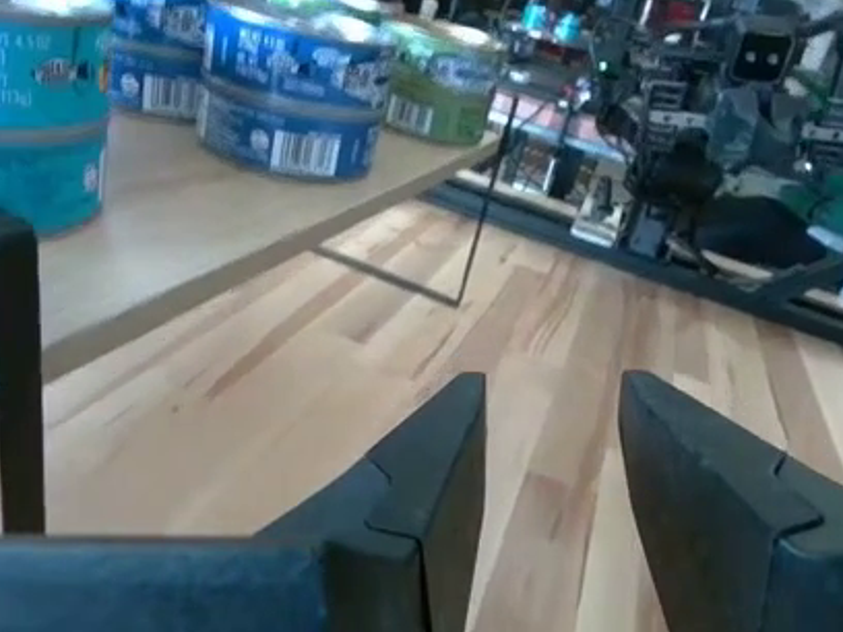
From the viewpoint of this photo, the blue-labelled can at (292, 139) is 29.4 cm away.
Seen from the gripper's frame, the fingertips reach the green-labelled can at (447, 69) by moving 4.4 cm left, 4.2 cm up and 34.1 cm forward.
To be aimed dead at the blue-labelled can at (292, 139), I should move in my camera view up.
The TCP must translate sideways to align with the blue-labelled can at (292, 139), by 10.2 cm left.
